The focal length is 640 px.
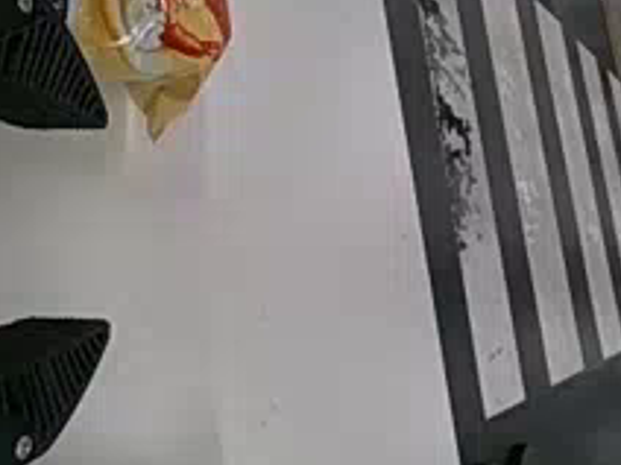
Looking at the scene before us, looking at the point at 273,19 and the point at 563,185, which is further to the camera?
the point at 563,185

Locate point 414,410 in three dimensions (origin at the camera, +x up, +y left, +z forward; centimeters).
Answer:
(-13.7, -8.0, 49.0)

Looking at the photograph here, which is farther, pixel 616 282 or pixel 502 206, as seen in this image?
pixel 616 282

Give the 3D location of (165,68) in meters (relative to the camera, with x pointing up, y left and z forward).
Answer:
(0.066, 0.058, 0.255)

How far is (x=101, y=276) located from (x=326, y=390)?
0.18 meters

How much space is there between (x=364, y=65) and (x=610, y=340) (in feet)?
12.44

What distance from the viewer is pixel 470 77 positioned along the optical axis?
2793mm

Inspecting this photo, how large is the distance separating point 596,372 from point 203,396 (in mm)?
3549

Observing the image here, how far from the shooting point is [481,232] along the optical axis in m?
2.57

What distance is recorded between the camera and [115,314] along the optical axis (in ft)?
0.99

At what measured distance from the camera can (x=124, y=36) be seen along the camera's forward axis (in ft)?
0.77

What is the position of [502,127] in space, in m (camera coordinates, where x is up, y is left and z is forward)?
(0.503, -0.912, 3.011)

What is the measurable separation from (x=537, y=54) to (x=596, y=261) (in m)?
1.31

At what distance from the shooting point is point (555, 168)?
3558 mm

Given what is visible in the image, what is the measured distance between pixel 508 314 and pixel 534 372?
1.070 ft

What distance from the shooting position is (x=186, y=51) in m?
0.26

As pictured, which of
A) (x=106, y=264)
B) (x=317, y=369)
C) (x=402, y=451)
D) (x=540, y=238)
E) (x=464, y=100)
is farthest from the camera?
(x=540, y=238)

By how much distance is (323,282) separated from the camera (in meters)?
0.43

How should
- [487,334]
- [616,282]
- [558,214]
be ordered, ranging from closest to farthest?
[487,334]
[558,214]
[616,282]

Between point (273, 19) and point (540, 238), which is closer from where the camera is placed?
point (273, 19)

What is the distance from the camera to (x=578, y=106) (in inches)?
167.56

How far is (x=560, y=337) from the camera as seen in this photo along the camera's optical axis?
310.3 cm

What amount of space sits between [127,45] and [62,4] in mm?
28
